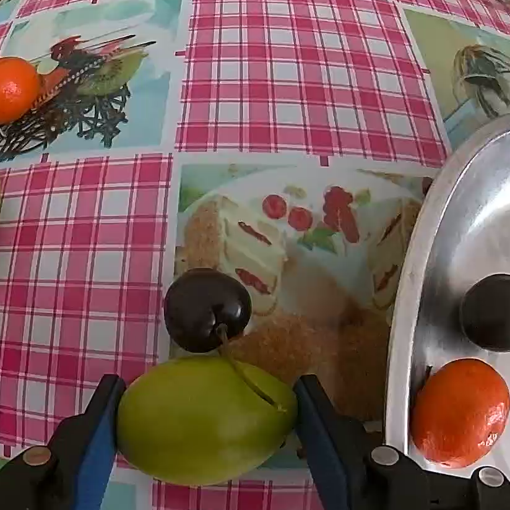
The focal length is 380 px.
> Trimming one side off the image so that the tangerine @ [463, 403] stays in, which side goes, the left or right?
A: right
B: left
B
> Which side of the small dark fruit @ [206, 300], right or left, should a spoon go if it must sit between the small dark fruit @ [206, 300] and the tangerine @ [463, 403] in the picture?
A: right
B: left
A
